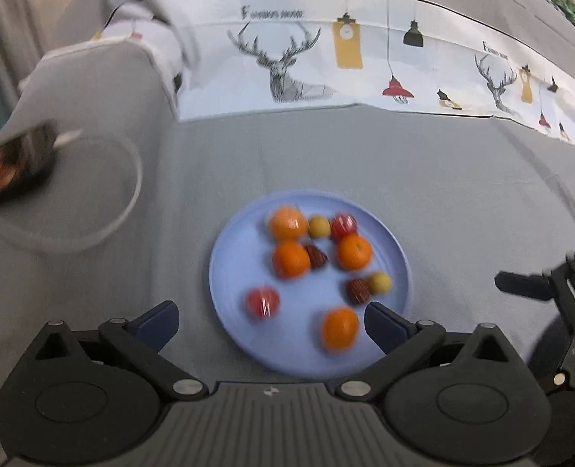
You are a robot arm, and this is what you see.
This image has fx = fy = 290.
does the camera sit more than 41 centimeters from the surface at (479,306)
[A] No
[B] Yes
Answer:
[A] No
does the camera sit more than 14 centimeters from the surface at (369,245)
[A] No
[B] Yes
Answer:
[B] Yes
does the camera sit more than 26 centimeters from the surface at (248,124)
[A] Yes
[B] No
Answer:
[A] Yes
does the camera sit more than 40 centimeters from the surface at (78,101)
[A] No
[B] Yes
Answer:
[A] No
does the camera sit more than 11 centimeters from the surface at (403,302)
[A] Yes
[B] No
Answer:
[A] Yes
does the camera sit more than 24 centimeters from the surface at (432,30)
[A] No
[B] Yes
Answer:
[B] Yes
